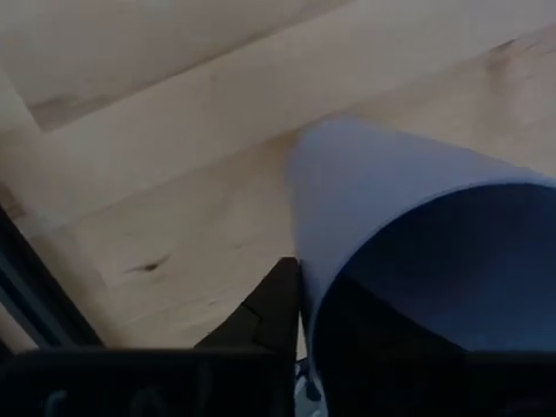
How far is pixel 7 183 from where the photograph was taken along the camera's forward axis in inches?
7.71

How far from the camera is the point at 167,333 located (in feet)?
0.799

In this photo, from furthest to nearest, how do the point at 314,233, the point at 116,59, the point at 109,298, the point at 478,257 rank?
the point at 109,298
the point at 116,59
the point at 478,257
the point at 314,233

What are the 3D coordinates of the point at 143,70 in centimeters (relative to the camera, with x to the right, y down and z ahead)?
(-6.6, -6.8, 18.1)

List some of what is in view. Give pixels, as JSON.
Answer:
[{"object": "lavender cup", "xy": [417, 198]}]

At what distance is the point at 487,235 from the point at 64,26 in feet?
0.647

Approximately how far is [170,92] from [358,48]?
9.6 cm

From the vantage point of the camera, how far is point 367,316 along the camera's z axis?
0.224 feet

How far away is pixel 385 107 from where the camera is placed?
0.654 feet

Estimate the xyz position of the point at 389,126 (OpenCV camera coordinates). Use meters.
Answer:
(0.060, -0.044, 0.203)

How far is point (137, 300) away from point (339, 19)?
0.644 ft

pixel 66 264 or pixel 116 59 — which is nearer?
pixel 116 59

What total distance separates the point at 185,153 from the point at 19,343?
0.552ft

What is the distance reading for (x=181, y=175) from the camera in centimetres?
20.3

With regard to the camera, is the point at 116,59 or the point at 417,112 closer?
the point at 116,59

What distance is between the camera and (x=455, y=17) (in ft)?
0.609

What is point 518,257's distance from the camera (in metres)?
0.110

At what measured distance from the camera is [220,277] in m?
0.231
